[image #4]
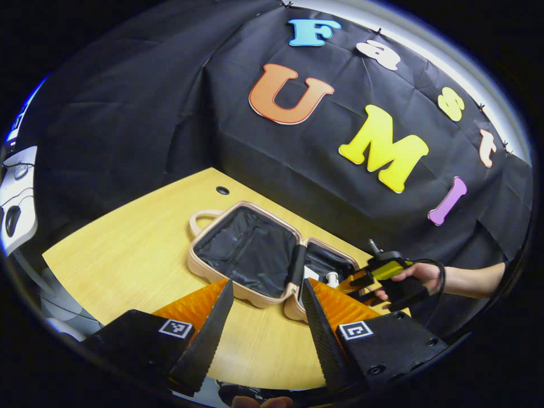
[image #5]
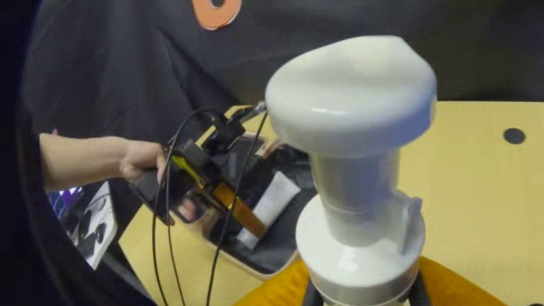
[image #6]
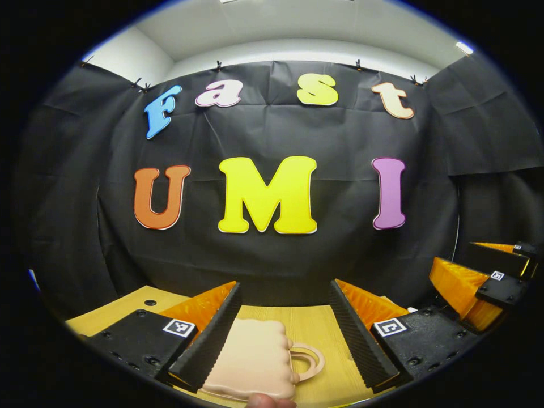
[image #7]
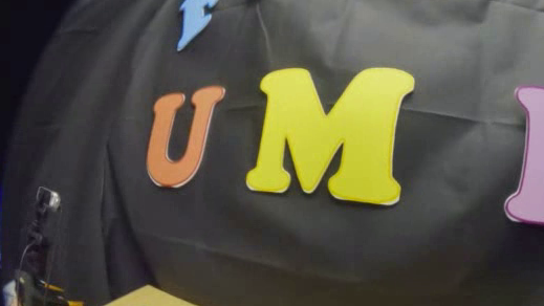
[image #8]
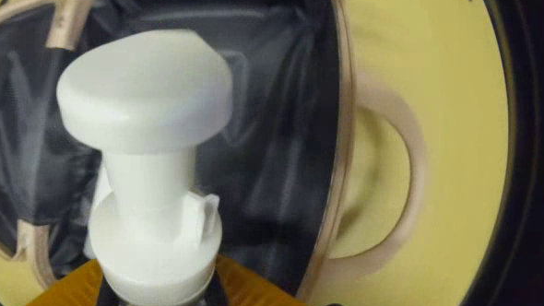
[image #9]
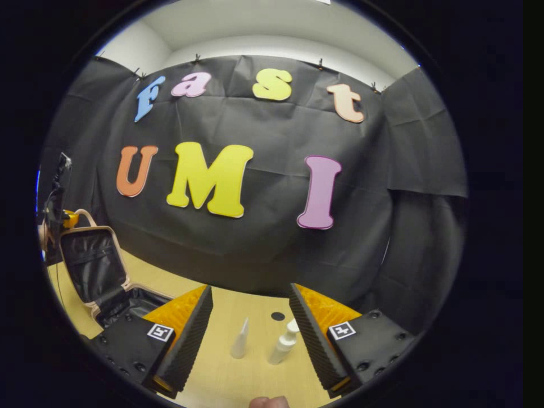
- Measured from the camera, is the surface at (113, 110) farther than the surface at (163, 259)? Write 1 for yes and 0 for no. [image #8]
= 0
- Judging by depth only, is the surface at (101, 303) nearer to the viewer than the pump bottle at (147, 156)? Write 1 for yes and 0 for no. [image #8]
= 0
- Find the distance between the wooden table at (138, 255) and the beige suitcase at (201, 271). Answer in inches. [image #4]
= 5.5
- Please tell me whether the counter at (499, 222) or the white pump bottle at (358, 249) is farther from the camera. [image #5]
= counter
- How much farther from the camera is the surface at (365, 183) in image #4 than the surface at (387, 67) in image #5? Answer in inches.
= 22.7
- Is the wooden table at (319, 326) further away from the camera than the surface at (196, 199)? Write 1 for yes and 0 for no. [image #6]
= 0
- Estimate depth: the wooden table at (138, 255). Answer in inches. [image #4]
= 10.7
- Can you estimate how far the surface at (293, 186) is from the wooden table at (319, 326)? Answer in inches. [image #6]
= 21.5
